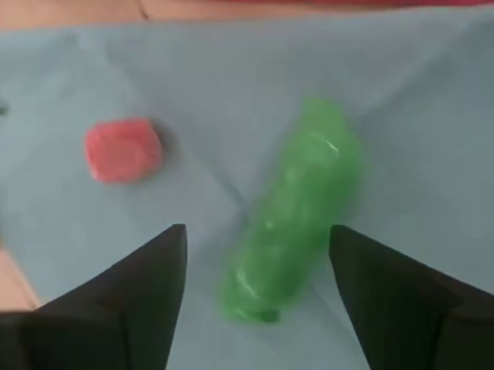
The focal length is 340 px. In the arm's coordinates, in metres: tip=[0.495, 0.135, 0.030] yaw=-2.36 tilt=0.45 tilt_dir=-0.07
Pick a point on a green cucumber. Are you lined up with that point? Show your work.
Green cucumber: at (292, 242)
Spot straight below the gripper: (272, 234)
Offset right in the picture ≈ 0.007 m
Offset up in the picture ≈ -0.003 m
Picture right, in the arm's axes = (cos(yaw), sin(yaw)) = (cos(-2.36), sin(-2.36)) = (-0.710, -0.704)
Picture up, in the arm's axes = (-sin(yaw), cos(yaw)) = (0.704, -0.710)
Move = offset right × picture right + offset up × picture up = 0.007 × (-0.710, -0.704) + (-0.003) × (0.704, -0.710) = (-0.007, -0.003) m
Target = tip + move = (0.495, 0.135) + (-0.007, -0.003) = (0.488, 0.132) m
Distance to move = √((-0.007)² + (-0.003)²) = 0.008 m
Lined up (within 0.02 m)? 0.008 < 0.02, so yes
